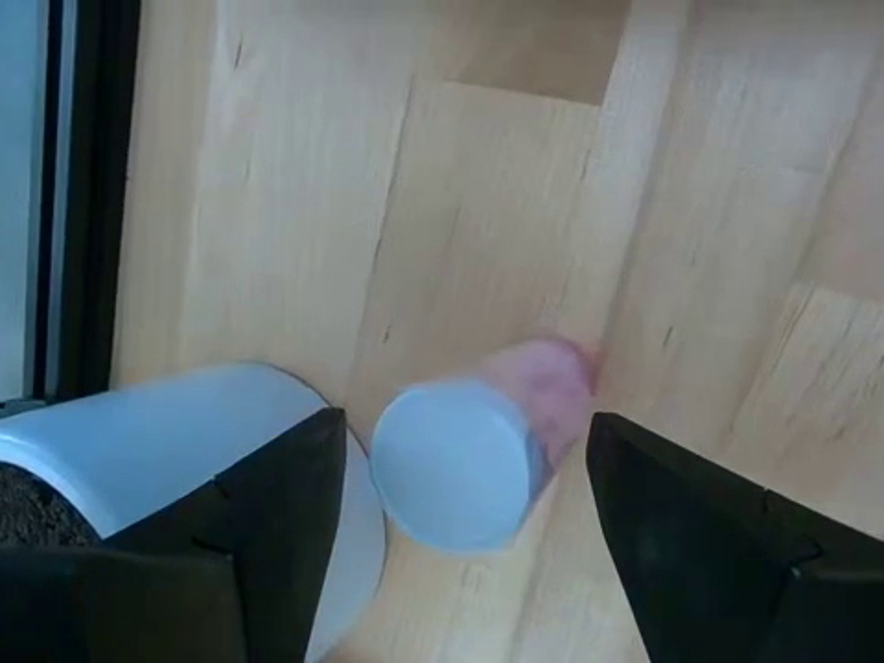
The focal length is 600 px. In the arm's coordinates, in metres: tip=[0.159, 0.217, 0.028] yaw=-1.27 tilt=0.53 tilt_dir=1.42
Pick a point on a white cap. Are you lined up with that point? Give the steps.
White cap: pixel (457, 461)
Spot straight below the gripper: (471, 441)
Offset right in the picture ≈ 0.005 m (measured in the arm's xy plane; from this camera angle, the point appears left of the landing spot)
Offset up in the picture ≈ 0.002 m
Picture right, in the arm's axes = (cos(yaw), sin(yaw)) = (cos(-1.27), sin(-1.27)) = (0.296, -0.955)
Picture up, in the arm's axes = (-sin(yaw), cos(yaw)) = (0.955, 0.296)
Move = offset right × picture right + offset up × picture up = 0.005 × (0.296, -0.955) + 0.002 × (0.955, 0.296) = (0.003, -0.004) m
Target = tip + move = (0.159, 0.217) + (0.003, -0.004) = (0.162, 0.213) m
Length of the move = √(0.003² + (-0.004)²) = 0.005 m
Lined up (within 0.02 m)? 0.005 < 0.02, so yes
